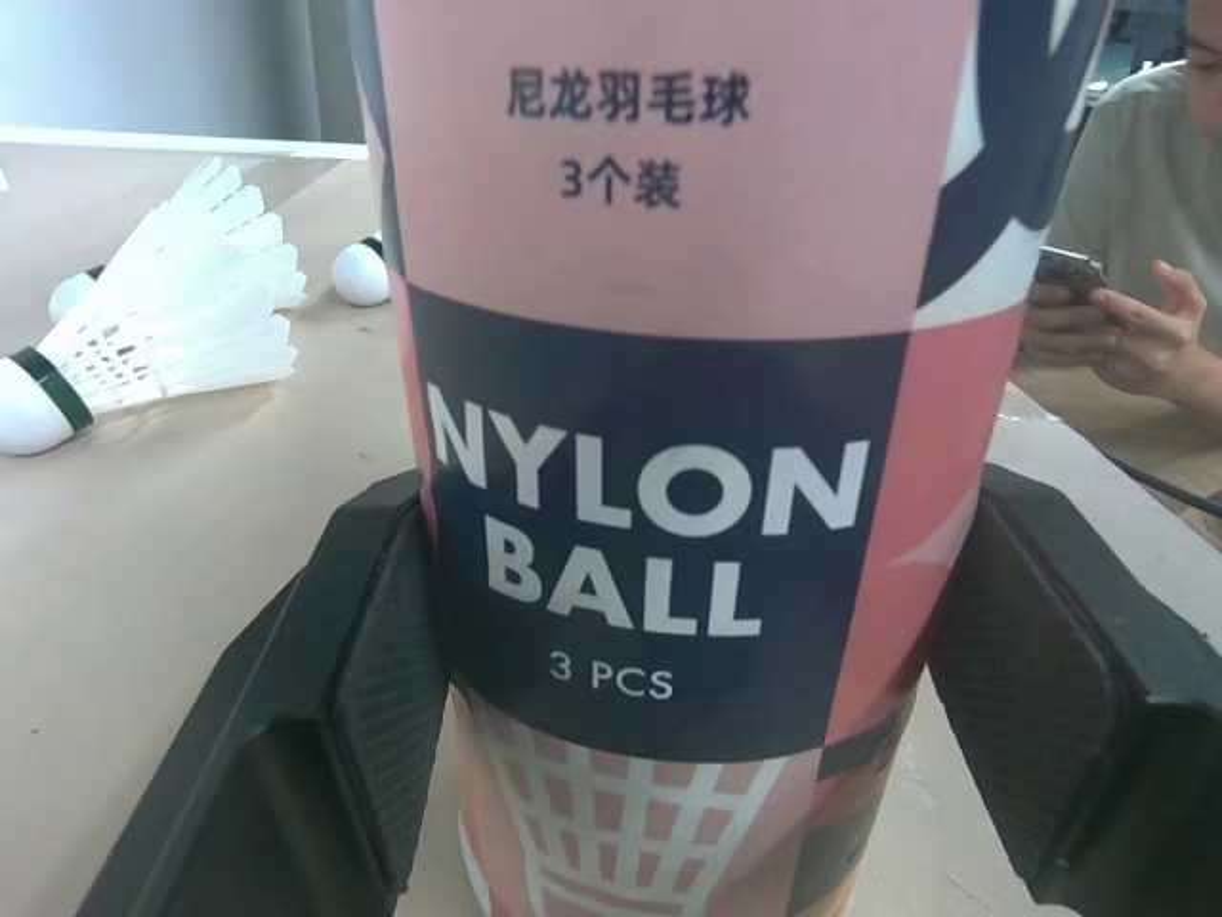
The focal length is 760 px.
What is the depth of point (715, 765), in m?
0.07
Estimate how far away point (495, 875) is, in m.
0.09
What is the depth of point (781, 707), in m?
0.07
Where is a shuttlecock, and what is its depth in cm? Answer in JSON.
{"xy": [358, 272], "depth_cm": 29.9}
